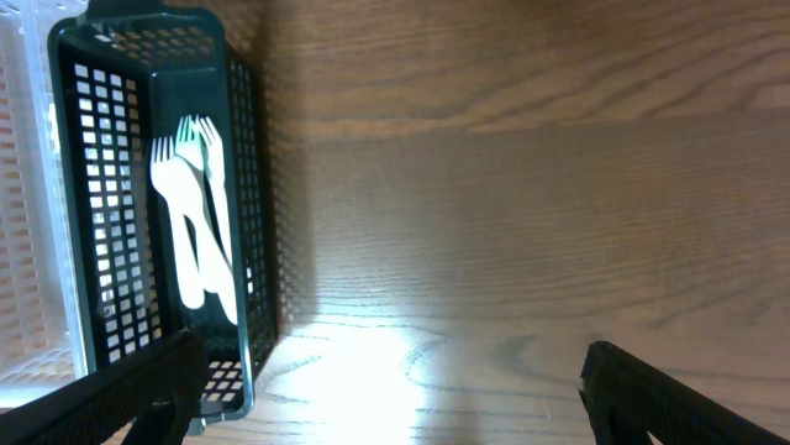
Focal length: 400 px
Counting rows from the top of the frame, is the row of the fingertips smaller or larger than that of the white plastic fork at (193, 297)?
larger
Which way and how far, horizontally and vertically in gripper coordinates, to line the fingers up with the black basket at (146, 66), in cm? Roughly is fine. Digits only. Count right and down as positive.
(-21, -5)
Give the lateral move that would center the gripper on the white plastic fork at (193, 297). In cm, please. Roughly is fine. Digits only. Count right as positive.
-18
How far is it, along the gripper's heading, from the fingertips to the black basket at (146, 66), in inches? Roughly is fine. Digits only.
11
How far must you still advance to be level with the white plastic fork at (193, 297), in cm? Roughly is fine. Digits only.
23
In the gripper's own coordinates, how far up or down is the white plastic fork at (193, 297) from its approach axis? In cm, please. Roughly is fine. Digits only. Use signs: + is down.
15
